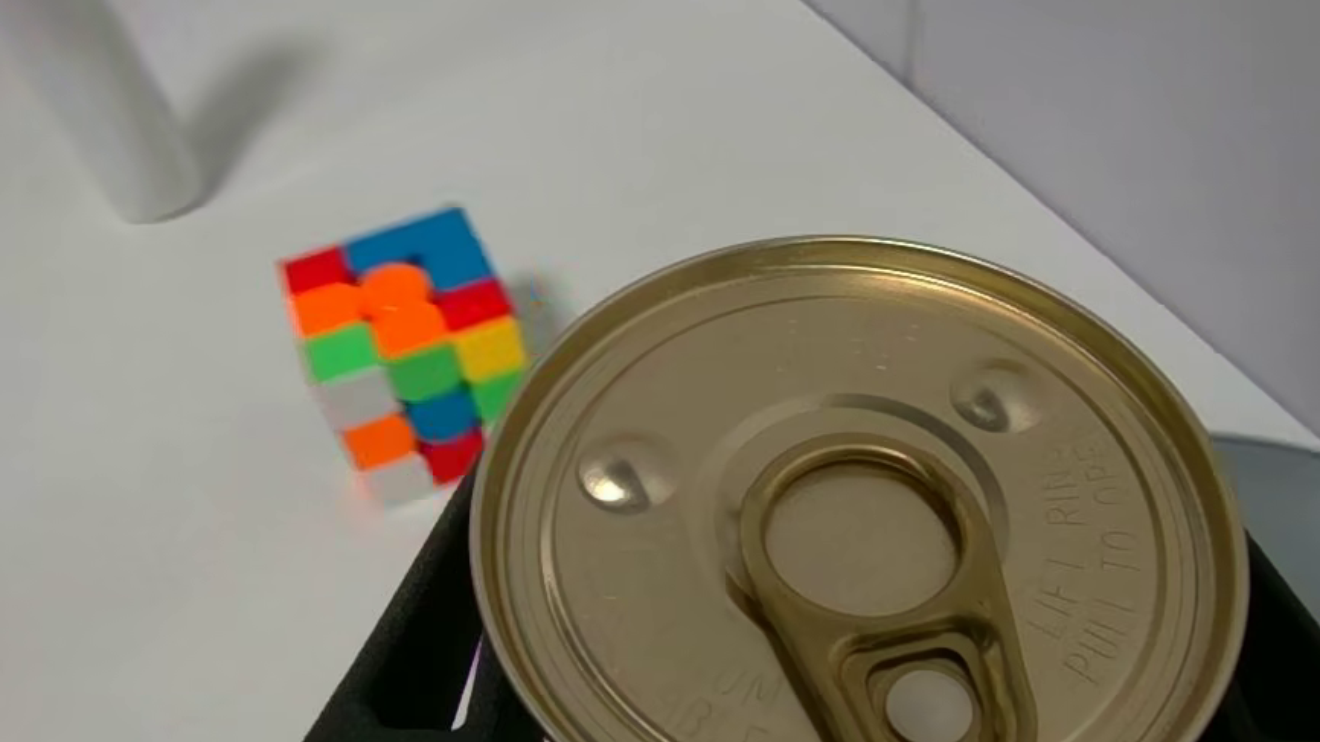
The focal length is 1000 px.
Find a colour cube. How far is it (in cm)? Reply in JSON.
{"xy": [410, 339], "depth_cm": 25.9}
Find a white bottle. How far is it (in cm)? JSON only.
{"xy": [125, 118], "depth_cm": 35.4}
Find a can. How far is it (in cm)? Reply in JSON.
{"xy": [857, 544], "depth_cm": 9.3}
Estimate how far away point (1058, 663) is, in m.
0.088
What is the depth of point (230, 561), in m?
0.290
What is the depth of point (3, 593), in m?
0.287
